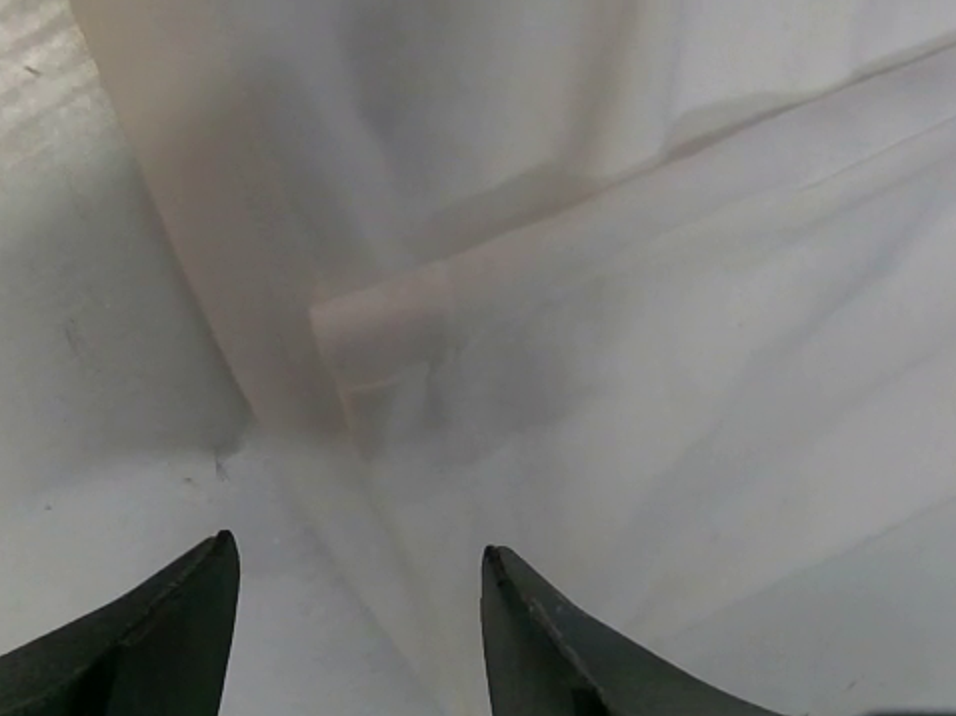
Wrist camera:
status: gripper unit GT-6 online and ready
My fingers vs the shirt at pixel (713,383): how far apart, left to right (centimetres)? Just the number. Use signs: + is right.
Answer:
8.2
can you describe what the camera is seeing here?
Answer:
a thin, pale piece of fabric with folds and a hemmed edge is spread over a light, slightly marked surface. two dark gripper fingers poke in from the bottom of the view. the picture is a bit soft and dimly lit.
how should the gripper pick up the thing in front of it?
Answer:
gently pinch a fold and lift slowly
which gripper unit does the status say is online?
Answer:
GT-6
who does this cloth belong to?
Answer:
can't tell that from the photo
